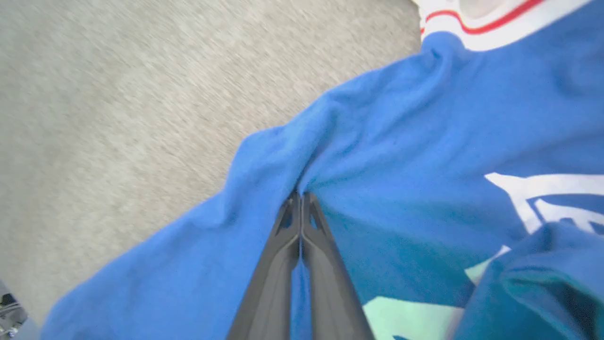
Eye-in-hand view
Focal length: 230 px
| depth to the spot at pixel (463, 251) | 0.098 m. |
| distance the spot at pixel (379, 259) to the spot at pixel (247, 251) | 0.059 m. |
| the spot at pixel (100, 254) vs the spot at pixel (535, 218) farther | The spot at pixel (100, 254). |
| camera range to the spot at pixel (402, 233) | 0.101 m. |
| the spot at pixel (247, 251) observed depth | 0.107 m. |
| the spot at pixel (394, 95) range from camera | 0.105 m. |
